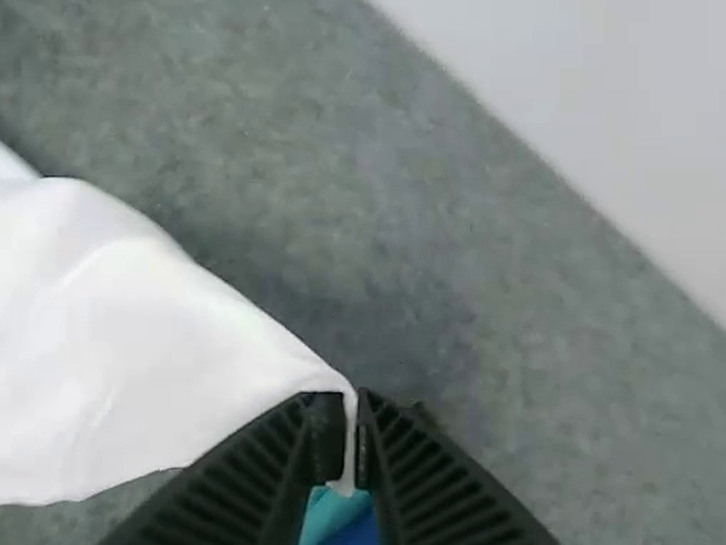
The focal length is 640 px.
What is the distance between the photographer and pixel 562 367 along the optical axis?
0.46 m

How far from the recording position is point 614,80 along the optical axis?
0.42 meters

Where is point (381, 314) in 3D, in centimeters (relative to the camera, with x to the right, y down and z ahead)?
(1.2, 2.6, 39.8)

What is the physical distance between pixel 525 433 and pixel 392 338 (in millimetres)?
120

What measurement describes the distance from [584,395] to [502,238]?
131 mm

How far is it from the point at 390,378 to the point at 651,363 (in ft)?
0.80

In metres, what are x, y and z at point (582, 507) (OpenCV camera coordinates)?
(0.155, 0.166, 0.443)

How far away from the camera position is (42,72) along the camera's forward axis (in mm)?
336

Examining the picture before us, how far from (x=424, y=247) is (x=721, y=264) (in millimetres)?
259

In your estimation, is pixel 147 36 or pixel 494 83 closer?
pixel 147 36

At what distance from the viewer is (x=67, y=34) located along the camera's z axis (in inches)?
13.60

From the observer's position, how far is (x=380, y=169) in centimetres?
42.0

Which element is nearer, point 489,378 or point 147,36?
point 147,36

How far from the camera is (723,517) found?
50.9 cm

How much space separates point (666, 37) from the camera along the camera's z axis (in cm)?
38.0

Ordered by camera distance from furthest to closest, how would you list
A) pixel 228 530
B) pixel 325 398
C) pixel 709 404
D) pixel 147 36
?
pixel 709 404, pixel 147 36, pixel 325 398, pixel 228 530

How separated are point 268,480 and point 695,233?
18.90 inches

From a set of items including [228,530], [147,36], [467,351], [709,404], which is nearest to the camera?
[228,530]

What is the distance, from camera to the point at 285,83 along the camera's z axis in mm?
401

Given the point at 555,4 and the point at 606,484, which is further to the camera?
the point at 606,484

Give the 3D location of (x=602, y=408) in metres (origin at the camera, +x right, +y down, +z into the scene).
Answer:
(0.179, 0.102, 0.470)

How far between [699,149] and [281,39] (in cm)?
28.5

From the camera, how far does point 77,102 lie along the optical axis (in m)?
0.34
